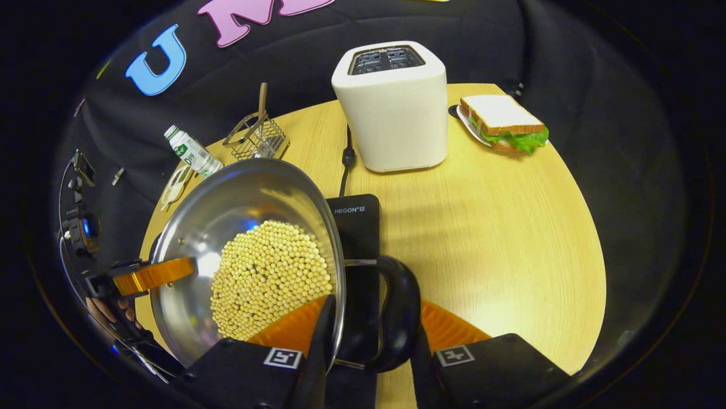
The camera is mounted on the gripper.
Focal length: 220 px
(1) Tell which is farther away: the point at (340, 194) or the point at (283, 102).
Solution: The point at (283, 102).
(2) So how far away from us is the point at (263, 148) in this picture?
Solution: Somewhere near 38 centimeters.
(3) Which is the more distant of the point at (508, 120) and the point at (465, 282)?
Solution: The point at (508, 120) is the farther one.
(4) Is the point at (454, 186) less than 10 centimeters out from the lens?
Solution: No
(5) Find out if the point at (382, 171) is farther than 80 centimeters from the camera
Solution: No
